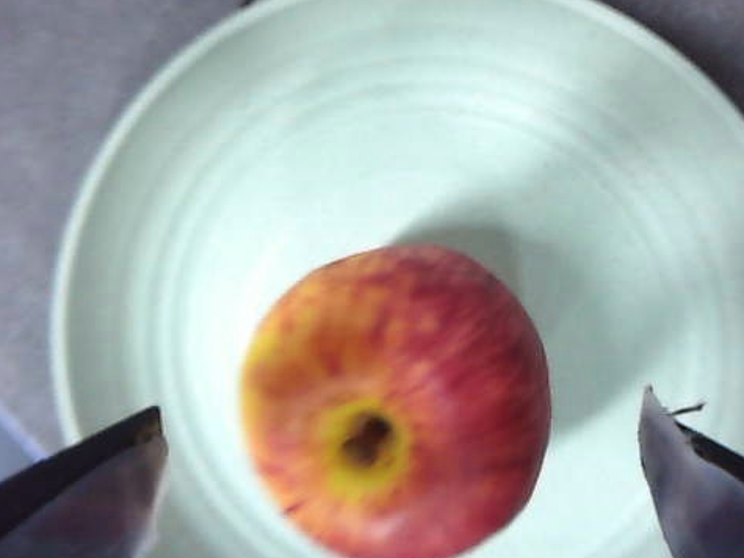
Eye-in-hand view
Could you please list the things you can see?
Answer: I can see an apple, a plate, a grey surface and the two tips of a gripper.
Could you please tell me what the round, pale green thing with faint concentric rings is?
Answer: It is a plate.
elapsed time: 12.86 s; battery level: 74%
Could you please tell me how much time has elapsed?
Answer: The elapsed time is 12.86 seconds.
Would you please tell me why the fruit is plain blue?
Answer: It's actually red and yellow.
